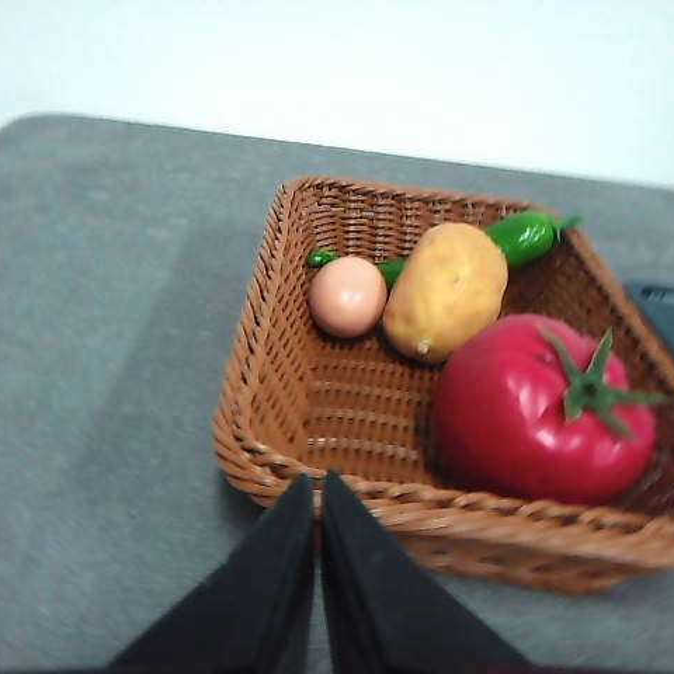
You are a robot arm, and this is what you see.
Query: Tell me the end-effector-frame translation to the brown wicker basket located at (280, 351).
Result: left 2 cm; down 4 cm; forward 16 cm
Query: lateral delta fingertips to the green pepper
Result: right 13 cm
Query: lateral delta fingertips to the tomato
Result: right 8 cm
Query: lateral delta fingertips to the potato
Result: right 6 cm
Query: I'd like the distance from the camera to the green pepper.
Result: approx. 40 cm
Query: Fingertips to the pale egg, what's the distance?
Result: approx. 22 cm
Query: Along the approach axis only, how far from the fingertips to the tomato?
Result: approx. 10 cm
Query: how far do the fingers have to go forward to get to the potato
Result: approx. 20 cm
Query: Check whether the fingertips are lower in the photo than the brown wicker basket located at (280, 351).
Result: yes
